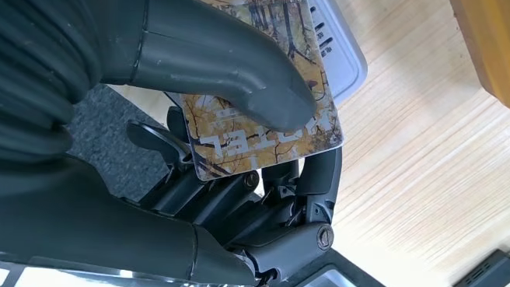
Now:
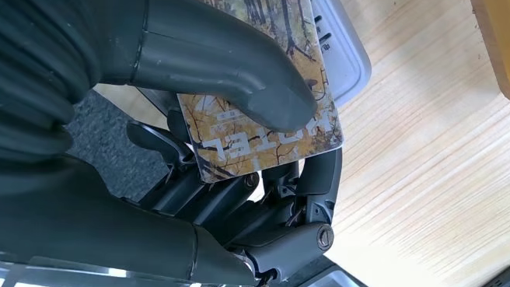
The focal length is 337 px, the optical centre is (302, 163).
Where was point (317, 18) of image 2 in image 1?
[319, 25]
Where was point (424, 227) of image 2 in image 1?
[417, 214]
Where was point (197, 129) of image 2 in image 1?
moved
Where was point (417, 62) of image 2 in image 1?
[407, 61]
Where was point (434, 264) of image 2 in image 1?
[428, 249]
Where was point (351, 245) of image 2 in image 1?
[350, 233]
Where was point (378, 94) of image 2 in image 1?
[372, 91]
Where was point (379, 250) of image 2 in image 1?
[376, 238]
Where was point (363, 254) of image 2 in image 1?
[362, 242]
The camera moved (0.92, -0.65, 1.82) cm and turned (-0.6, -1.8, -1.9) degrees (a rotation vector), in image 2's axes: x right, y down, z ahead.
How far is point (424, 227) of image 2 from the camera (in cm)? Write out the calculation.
Same point in image 1: (417, 214)
Lens distortion: small
Corrected for the turn = (417, 214) rotated by (0.6, 1.8, 1.9) degrees = (427, 215)
Parallax in y = 215 - 227 = -12 px
Pixels from centre = 215 - 163 = 52 px
Depth = (focal length × move down - pixels from centre × move ahead) / parallax = (337 × (-0.65) - 52 × 1.82) / (-12) = (-219.05 - 94.64) / (-12) = -313.69 / (-12) = 26.1 cm
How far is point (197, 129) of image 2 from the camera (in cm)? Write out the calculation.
Same point in image 1: it moved, so can't triangulate
Depth ≈ 11.9 cm
